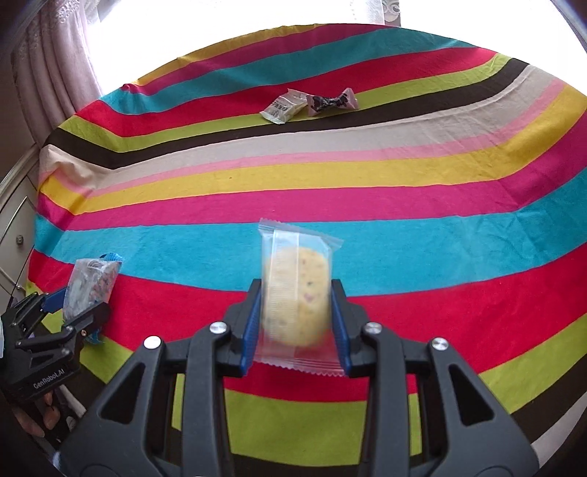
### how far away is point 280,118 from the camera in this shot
Point 280,118 sits about 33.6 centimeters away.

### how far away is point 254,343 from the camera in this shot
Point 254,343 sits about 8.7 centimeters away.

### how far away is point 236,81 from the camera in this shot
Point 236,81 sits about 37.7 centimeters away.

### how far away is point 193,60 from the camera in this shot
Point 193,60 sits about 36.3 centimeters away.

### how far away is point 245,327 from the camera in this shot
Point 245,327 sits about 8.1 centimeters away.

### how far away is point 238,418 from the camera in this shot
Point 238,418 sits about 9.3 centimeters away.

